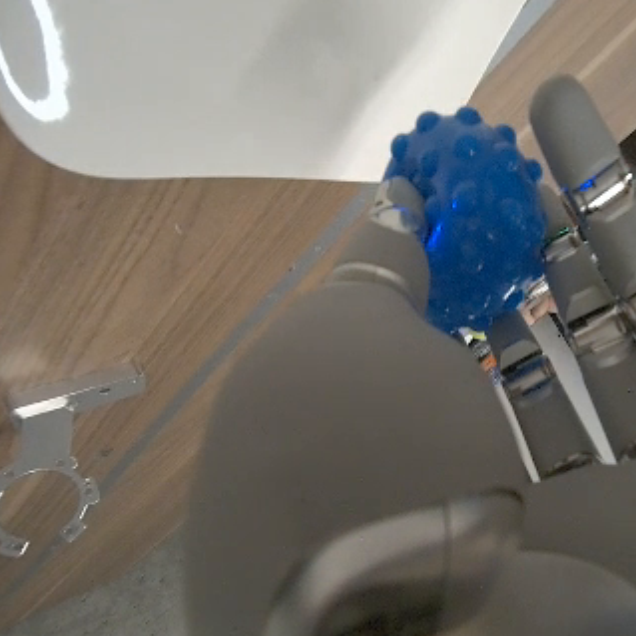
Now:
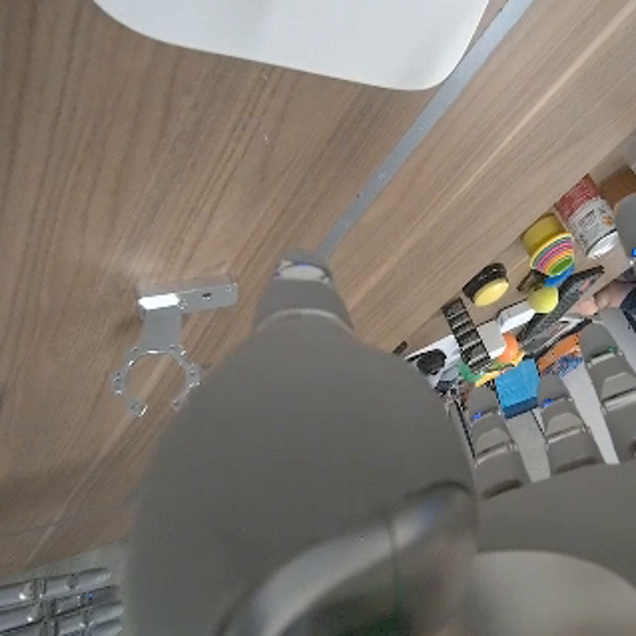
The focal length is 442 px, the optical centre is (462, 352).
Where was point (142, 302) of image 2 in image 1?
[17, 411]
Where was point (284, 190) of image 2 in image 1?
[201, 275]
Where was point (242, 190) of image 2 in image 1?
[147, 281]
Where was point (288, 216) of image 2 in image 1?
[207, 298]
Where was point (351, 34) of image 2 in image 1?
[285, 128]
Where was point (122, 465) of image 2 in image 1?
out of view
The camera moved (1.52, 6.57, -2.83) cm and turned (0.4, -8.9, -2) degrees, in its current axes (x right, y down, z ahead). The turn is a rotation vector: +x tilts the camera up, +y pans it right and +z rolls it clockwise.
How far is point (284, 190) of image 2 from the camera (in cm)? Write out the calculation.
In image 1: (201, 275)
Lens distortion: small, but non-square pixels can throw off triangulation
Depth ≈ 34.1 cm
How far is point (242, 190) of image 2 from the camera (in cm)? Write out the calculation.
In image 1: (147, 281)
Lens distortion: small, but non-square pixels can throw off triangulation
Depth ≈ 32.3 cm
